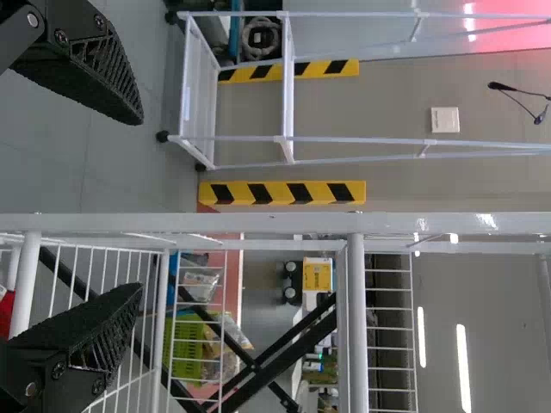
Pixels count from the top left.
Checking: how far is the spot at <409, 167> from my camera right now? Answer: By my estimate, the spot at <409, 167> is 4.9 feet from the camera.
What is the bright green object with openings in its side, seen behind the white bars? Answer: It looks like a plastic basket.
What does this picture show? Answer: A sideways view of an indoor space with white metal racks, a beige-grey wall, striped strips and assorted stored items, with two black gripper fingers at the left edge.
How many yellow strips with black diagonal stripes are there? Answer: There are two.
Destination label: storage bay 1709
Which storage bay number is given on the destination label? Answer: Bay 1709
